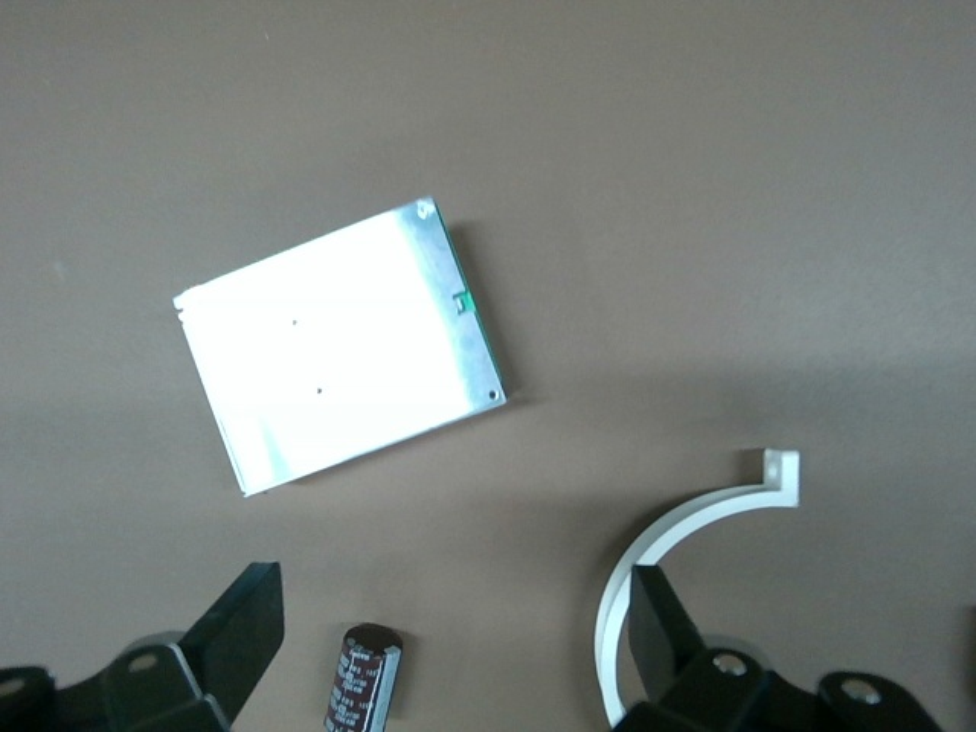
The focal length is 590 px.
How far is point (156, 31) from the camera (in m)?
0.312
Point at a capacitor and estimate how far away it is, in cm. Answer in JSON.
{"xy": [371, 651], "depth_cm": 28.0}
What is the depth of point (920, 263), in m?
0.289
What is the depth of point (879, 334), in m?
0.291
